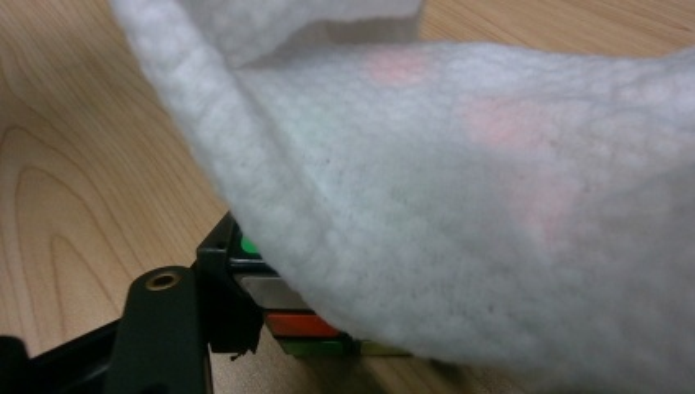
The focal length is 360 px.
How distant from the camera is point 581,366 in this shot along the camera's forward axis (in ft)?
0.25

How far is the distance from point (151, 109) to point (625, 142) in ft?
0.61

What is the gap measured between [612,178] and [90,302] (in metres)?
0.16

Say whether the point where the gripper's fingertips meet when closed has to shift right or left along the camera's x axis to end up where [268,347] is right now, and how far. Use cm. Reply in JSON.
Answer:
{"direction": "left", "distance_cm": 3.1}

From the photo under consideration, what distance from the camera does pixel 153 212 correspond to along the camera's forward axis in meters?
0.13

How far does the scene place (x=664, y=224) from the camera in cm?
9.4

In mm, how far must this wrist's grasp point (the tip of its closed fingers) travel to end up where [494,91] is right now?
82

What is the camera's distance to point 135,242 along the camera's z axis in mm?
120

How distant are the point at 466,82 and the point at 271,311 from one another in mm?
131

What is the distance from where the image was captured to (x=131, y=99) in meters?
0.16

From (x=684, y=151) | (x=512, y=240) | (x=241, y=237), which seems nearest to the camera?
(x=241, y=237)

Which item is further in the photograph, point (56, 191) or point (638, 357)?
point (56, 191)

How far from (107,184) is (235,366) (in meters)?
0.09

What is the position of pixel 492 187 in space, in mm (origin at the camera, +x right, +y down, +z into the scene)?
(42, -2, 102)

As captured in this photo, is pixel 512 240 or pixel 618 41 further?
pixel 618 41

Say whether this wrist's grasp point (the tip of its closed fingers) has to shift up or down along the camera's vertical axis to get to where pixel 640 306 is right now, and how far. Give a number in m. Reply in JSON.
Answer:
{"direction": "down", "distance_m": 0.019}

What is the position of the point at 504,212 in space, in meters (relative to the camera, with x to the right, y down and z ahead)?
(0.042, 0.004, 0.095)

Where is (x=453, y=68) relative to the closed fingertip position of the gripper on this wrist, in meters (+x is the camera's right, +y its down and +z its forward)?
(0.040, -0.065, 0.051)

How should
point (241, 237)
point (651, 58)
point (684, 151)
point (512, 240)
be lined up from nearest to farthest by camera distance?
point (241, 237), point (512, 240), point (684, 151), point (651, 58)

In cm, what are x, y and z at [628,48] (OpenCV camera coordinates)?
(13.8, -7.2, 17.3)

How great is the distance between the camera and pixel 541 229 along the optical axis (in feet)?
0.31

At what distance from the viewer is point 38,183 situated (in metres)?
0.14

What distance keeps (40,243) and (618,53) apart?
25.6cm

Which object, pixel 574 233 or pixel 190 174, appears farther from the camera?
pixel 190 174

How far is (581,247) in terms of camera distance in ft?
0.30

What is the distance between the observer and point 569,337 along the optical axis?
0.08 meters

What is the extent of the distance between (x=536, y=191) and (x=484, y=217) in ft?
0.08
